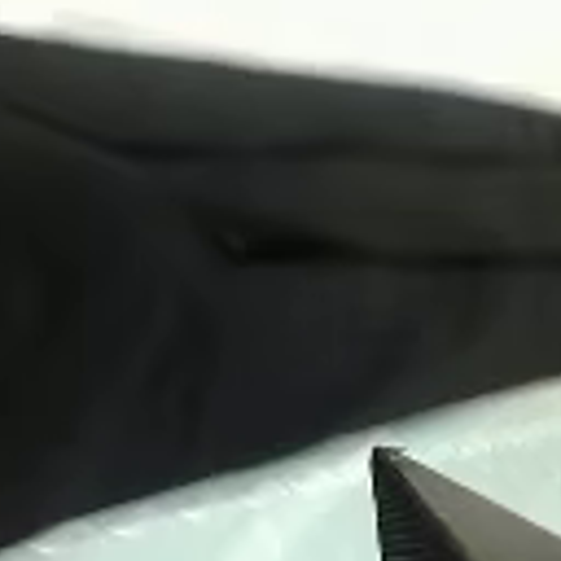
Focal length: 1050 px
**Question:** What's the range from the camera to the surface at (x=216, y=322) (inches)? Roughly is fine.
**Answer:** 16 inches

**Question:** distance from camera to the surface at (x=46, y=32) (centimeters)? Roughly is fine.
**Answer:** 35 centimeters

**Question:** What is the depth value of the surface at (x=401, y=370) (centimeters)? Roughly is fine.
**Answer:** 50 centimeters

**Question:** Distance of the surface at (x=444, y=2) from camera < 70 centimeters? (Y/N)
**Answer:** Y

